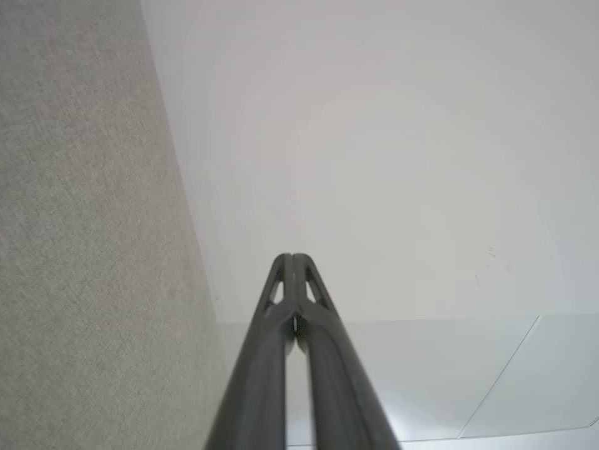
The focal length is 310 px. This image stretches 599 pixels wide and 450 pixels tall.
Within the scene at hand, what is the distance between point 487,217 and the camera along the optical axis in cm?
59.0

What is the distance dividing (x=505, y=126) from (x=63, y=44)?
23.09 inches

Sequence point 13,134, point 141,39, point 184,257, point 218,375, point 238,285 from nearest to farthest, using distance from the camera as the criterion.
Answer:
point 13,134 → point 141,39 → point 184,257 → point 218,375 → point 238,285

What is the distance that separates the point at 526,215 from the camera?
0.58 m

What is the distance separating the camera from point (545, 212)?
0.58 metres

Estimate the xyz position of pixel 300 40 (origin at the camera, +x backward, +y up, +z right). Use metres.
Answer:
(-0.464, 0.277, 0.002)

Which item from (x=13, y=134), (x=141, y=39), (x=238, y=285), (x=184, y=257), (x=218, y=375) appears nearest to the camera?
(x=13, y=134)

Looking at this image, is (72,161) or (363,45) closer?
(72,161)

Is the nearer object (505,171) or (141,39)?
(141,39)

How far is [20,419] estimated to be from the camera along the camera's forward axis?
0.14 m

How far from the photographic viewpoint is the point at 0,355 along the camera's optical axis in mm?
135

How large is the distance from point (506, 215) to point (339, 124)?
1.221 ft

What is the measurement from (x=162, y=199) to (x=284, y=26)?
1.063 feet

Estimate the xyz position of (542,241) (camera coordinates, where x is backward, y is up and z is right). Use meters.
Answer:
(-0.610, -0.034, 0.496)

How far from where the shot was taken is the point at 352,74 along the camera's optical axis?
0.48 m

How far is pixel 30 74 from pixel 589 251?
0.90 meters

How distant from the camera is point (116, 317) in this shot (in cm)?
22.5

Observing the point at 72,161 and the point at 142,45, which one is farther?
the point at 142,45

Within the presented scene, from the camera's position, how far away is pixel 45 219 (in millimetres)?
164

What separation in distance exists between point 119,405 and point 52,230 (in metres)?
0.15

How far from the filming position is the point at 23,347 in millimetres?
147

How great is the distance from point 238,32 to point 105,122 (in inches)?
12.80

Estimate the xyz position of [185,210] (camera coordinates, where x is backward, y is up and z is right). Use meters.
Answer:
(-0.384, 0.018, -0.144)
